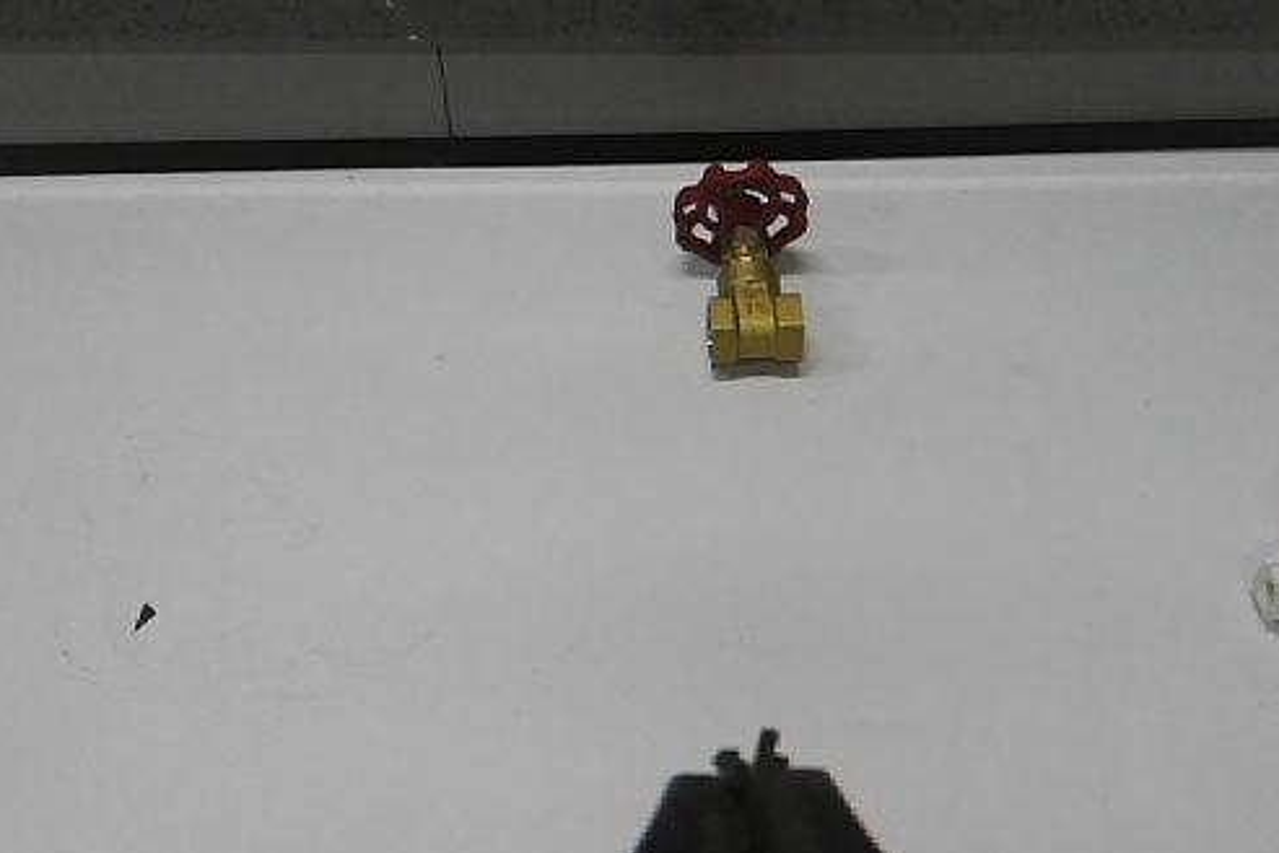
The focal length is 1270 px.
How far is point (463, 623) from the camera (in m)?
0.394
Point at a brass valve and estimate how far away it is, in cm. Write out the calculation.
Pixel: (743, 219)
Opposite edges: (741, 169), (741, 361)
Apparent size = 361 − 169 = 192 px
Real size ≈ 7.3 cm
Distance = focal length × real size ÷ apparent size = 1270 × 7.3 ÷ 192 = 48.3 cm
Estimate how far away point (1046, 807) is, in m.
0.360
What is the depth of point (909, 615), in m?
0.401
